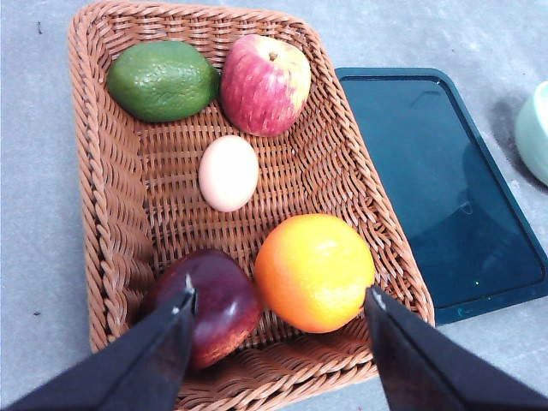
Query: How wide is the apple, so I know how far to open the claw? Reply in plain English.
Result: Looks like 6.8 centimeters.
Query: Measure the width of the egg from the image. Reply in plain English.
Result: 4.2 centimeters, roughly.
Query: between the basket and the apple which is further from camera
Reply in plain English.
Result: The apple is the farther one.
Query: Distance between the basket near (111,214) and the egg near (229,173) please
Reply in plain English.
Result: It comes to 8.1 centimeters.
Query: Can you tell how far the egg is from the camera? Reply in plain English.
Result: Maybe 27.1 centimeters.
